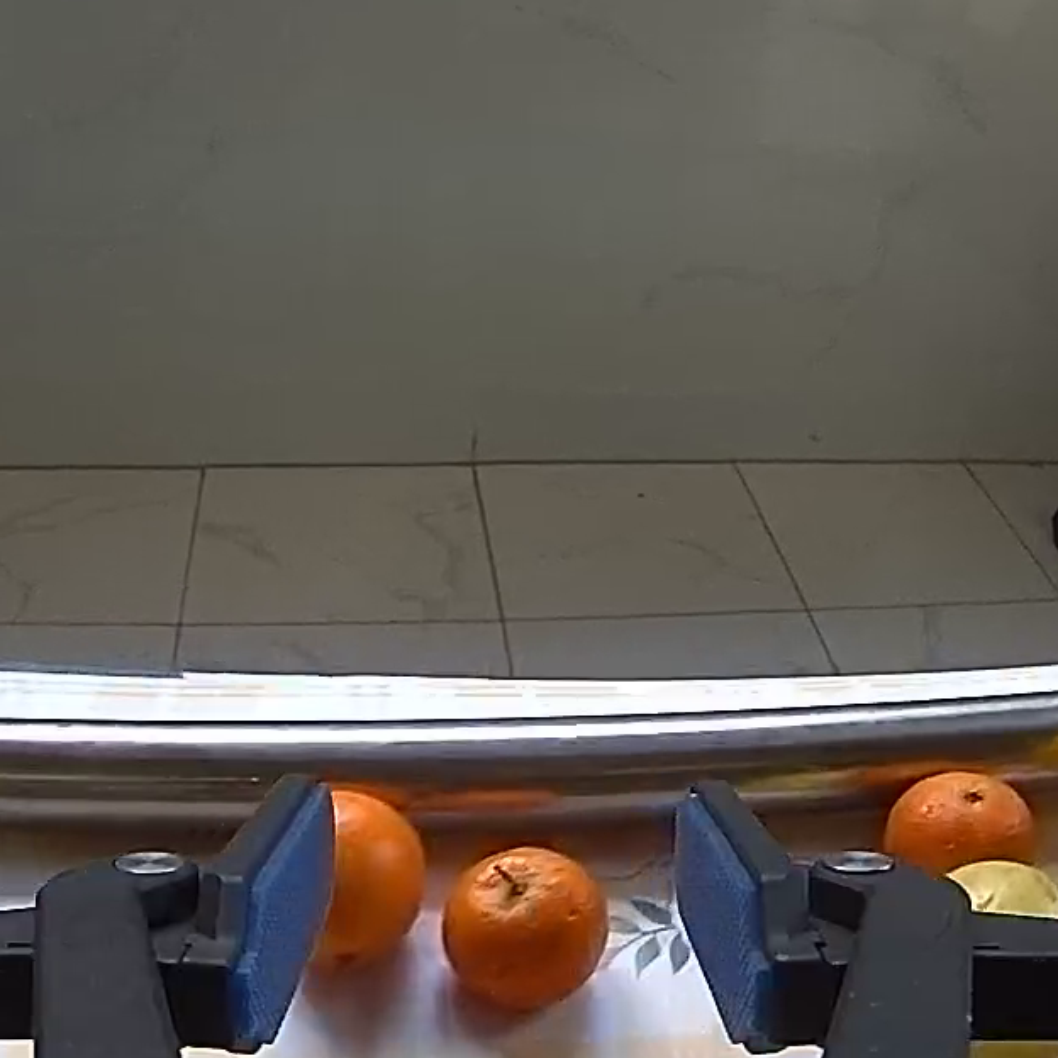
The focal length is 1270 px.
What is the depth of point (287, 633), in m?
1.163
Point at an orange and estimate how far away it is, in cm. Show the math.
Pixel: (526, 918)
Edge pixels: (451, 965), (598, 892)
Apparent size = sqrt((598 - 451)^2 + (965 - 892)^2) = 164 px
True size ≈ 3.5 cm
Distance from the camera = focal length * true size / apparent size = 1270 * 3.5 / 164 = 27.1 cm
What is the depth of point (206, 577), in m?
1.221
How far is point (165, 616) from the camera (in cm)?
117.1
